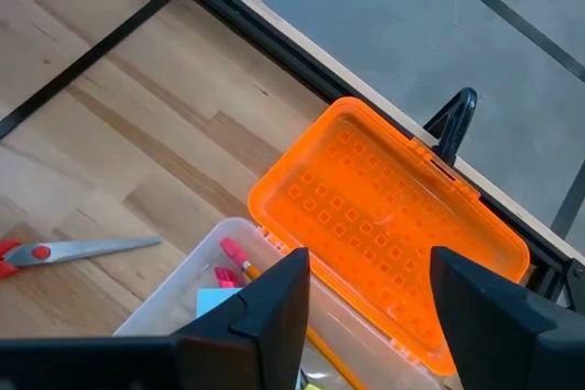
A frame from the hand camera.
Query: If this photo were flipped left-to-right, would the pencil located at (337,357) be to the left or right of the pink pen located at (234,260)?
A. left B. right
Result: A
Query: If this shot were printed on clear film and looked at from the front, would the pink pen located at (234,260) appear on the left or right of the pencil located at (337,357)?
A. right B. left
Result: B
